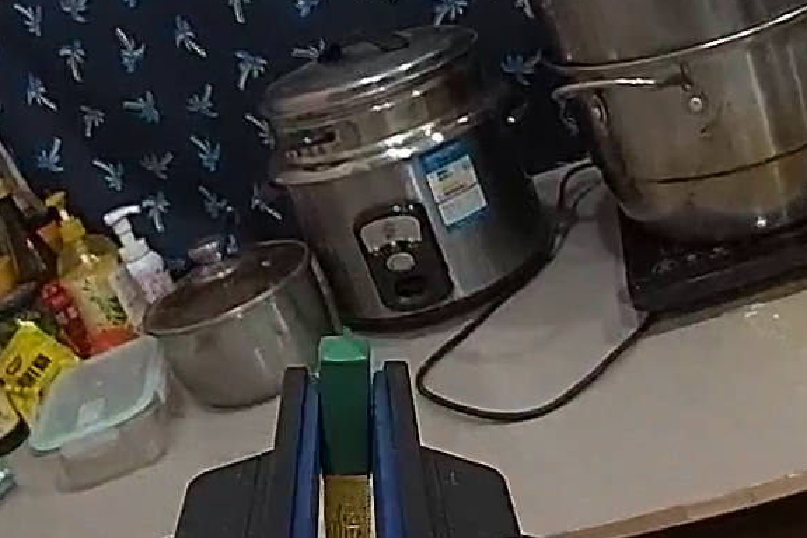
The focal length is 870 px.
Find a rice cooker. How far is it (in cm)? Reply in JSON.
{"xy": [409, 192], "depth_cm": 79.2}
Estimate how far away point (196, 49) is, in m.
1.108
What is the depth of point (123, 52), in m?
1.133
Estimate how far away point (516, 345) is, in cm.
74.8
